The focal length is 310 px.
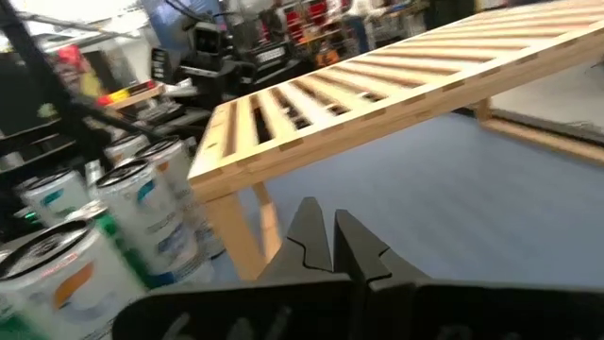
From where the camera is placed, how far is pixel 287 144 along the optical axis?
179 millimetres

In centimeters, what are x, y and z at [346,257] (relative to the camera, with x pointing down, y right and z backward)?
(2.3, 1.1, -8.1)

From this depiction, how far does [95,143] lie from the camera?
0.591m

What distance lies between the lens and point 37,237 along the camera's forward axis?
20.8 cm

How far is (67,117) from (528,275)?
2.352 ft

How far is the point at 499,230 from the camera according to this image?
0.872 ft

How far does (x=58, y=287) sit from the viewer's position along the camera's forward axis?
0.182m

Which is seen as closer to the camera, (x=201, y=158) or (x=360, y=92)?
(x=201, y=158)

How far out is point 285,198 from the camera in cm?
43.1

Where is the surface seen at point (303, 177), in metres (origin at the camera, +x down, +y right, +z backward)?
(0.009, -0.004, -0.476)

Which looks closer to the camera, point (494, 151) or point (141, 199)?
point (141, 199)

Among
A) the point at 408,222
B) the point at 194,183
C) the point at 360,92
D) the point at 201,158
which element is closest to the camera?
the point at 194,183

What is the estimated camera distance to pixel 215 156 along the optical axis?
19.8 cm

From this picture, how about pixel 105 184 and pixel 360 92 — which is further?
pixel 105 184

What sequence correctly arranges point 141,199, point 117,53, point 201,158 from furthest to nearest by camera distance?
point 117,53, point 141,199, point 201,158

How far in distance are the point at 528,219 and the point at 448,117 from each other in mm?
283

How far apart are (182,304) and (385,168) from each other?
15.98 inches

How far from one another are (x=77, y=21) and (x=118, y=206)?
3422 millimetres

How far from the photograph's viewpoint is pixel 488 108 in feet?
1.419

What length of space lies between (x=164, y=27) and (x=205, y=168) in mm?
1287

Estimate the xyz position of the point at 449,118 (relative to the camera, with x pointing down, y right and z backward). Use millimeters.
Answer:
(-88, 240, -507)

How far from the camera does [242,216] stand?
0.190m

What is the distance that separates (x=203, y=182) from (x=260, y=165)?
3.5 centimetres
